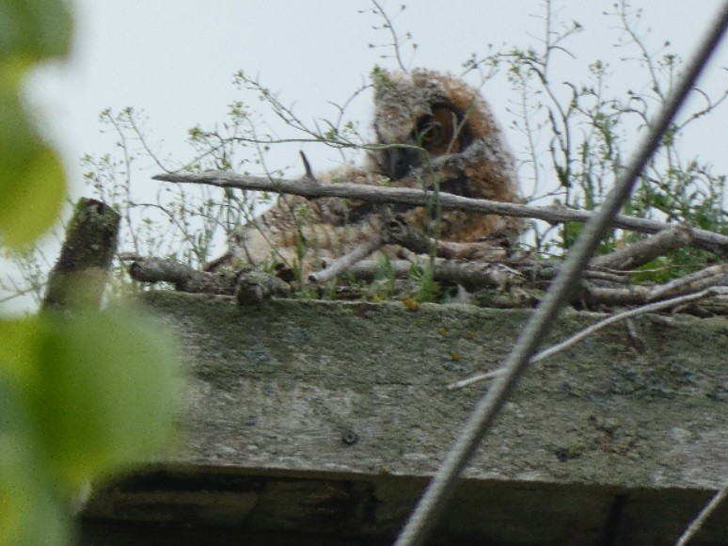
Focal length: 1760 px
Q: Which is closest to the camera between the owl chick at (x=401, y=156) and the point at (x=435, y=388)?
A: the point at (x=435, y=388)
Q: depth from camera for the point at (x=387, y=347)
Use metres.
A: about 1.023 m
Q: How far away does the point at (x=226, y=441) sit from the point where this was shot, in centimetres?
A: about 96.1 cm
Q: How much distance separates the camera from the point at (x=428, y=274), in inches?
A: about 46.7 in
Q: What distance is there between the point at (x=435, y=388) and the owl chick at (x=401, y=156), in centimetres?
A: about 138.5 cm
